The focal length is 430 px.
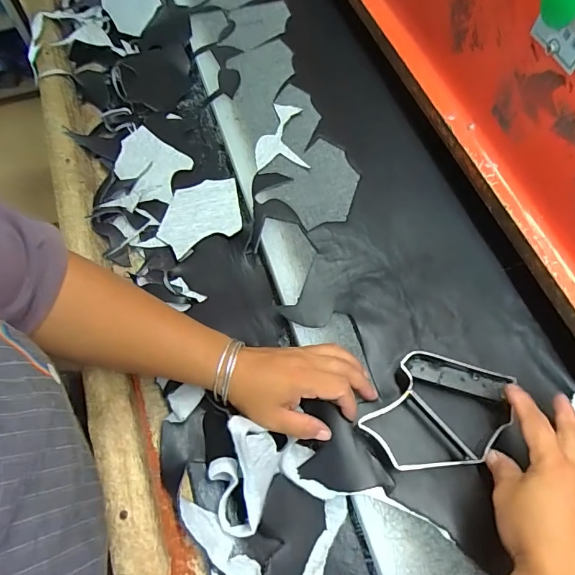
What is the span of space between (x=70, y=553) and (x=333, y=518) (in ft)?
0.840

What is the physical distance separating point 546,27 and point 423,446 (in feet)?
1.287

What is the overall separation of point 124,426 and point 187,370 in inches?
3.53

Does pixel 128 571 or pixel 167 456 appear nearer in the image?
pixel 128 571

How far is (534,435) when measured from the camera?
0.347 metres

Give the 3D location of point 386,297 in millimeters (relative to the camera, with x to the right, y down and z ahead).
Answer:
(111, 11, 483)

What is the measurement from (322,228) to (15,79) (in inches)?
63.48

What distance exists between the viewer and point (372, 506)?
15.73 inches

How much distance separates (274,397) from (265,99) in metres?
0.438

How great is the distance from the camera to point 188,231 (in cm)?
54.8

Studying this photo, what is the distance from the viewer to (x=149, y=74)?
0.655m

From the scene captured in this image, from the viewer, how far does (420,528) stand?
1.275 feet

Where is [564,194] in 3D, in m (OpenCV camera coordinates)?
(0.261, -0.088, 0.408)

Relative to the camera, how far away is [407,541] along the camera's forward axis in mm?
386

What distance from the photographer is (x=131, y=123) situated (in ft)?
1.982

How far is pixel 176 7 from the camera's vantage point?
2.341 feet

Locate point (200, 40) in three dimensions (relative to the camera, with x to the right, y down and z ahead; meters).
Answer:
(-0.134, -0.381, 0.668)

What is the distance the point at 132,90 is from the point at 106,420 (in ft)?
1.559

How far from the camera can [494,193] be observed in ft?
1.541

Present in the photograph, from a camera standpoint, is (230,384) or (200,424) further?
(200,424)

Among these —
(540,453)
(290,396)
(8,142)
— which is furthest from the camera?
(8,142)

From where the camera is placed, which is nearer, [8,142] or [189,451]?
[189,451]

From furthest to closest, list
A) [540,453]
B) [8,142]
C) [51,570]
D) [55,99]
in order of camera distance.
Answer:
[8,142], [55,99], [540,453], [51,570]
